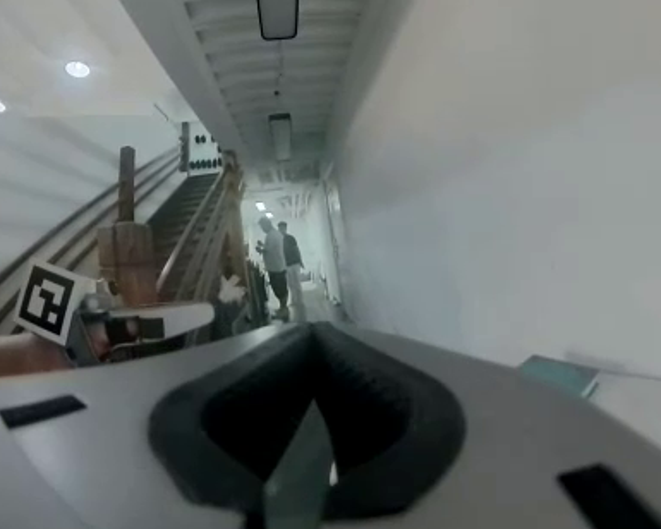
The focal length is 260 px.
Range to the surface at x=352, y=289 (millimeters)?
3423 millimeters

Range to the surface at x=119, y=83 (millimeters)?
3652 millimeters

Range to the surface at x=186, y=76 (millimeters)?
1330 millimeters

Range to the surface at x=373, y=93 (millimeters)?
1436 millimeters

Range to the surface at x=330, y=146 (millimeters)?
3163 millimeters

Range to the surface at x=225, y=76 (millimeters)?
1696 millimeters

